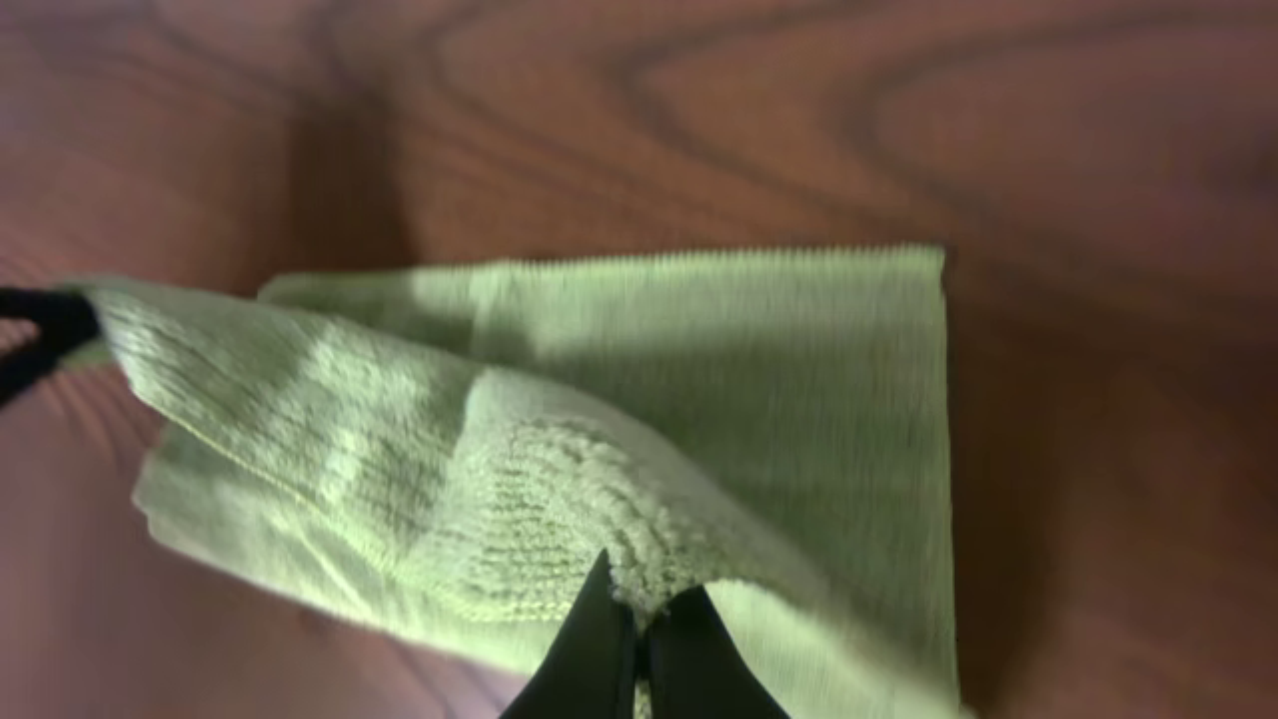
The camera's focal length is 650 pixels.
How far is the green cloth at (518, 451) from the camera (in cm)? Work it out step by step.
True size ≈ 14.0 cm
Endpoints: (510, 264), (528, 669)
Size in the image = √((528 − 510)² + (669 − 264)²) = 405 px
Depth = focal length × true size ÷ size in the image = 650 × 14.0 ÷ 405 = 22.5 cm
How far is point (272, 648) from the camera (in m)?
0.26
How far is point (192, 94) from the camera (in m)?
0.38
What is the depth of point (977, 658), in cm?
15.9
